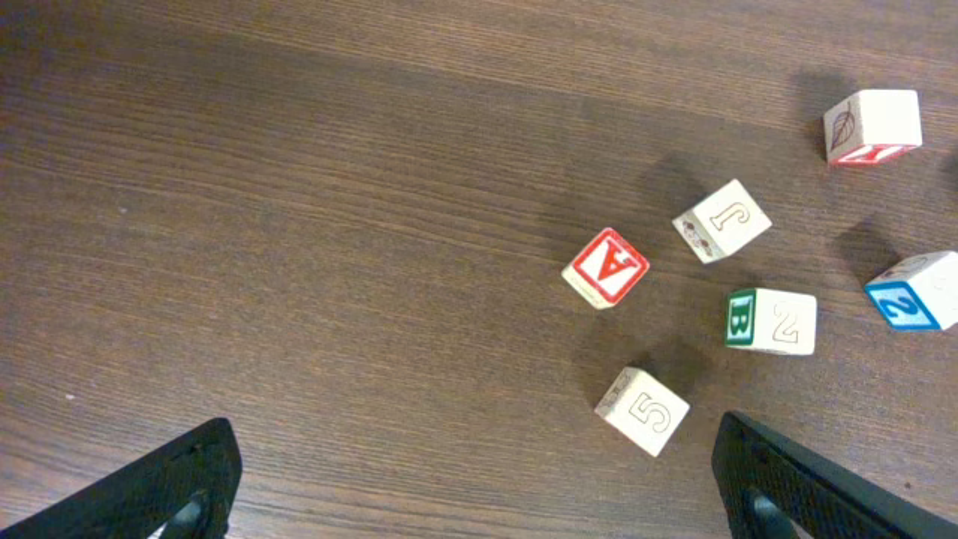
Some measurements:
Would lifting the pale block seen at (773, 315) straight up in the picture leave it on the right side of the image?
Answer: yes
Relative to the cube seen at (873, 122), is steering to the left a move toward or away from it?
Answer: away from
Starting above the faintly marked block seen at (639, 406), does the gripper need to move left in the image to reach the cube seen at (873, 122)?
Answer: no
